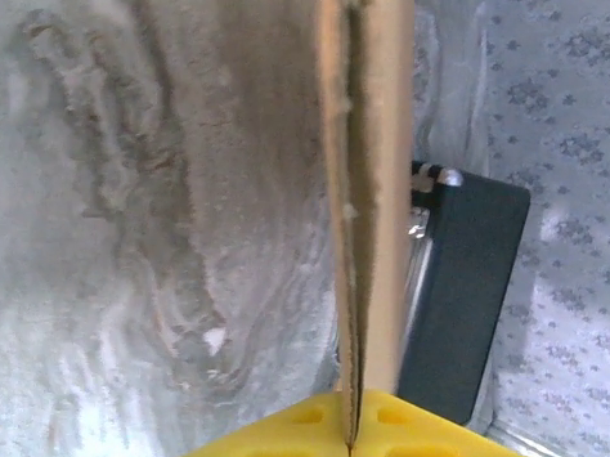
distance between the surface at (237, 144) and the surface at (111, 301) - 4.9 inches
camera depth of the surface at (572, 312) - 27.0 inches
the surface at (77, 74) z distance from camera - 10.1 inches
